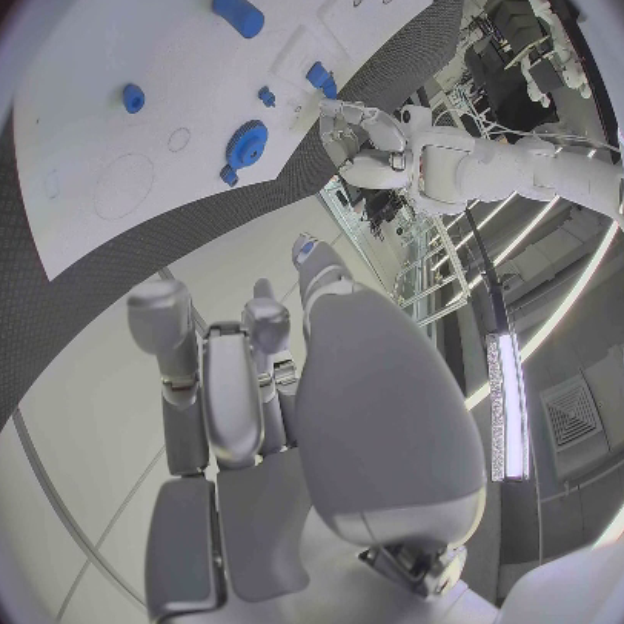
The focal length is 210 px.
the point at [454, 258] distance to camera: 123.8 cm
depth of the point at [203, 257]: 99.5 cm
nearest pick (the point at [182, 126], the point at [177, 225]): the point at [182, 126]
the point at [254, 197]-to-point at [335, 238] depth gap: 103.2 cm
the point at [232, 298] depth (from camera): 104.5 cm
direct distance the point at [254, 197]–the point at [177, 225]: 19.3 cm
